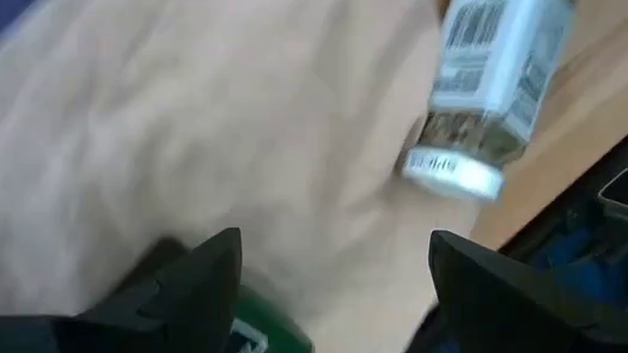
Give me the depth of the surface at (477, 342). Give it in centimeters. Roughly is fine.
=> 8 cm
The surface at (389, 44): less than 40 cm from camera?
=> yes
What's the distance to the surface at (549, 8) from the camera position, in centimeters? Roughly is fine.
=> 17 cm
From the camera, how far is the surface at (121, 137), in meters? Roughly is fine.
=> 0.13 m
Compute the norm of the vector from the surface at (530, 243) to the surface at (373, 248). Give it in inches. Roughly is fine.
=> 6 in
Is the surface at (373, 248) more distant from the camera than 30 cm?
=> no
